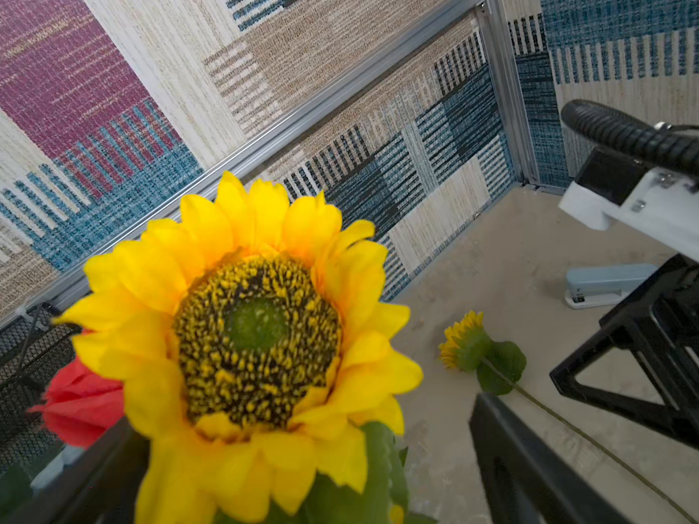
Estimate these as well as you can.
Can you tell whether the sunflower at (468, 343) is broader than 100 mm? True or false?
false
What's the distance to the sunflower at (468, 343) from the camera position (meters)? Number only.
0.482
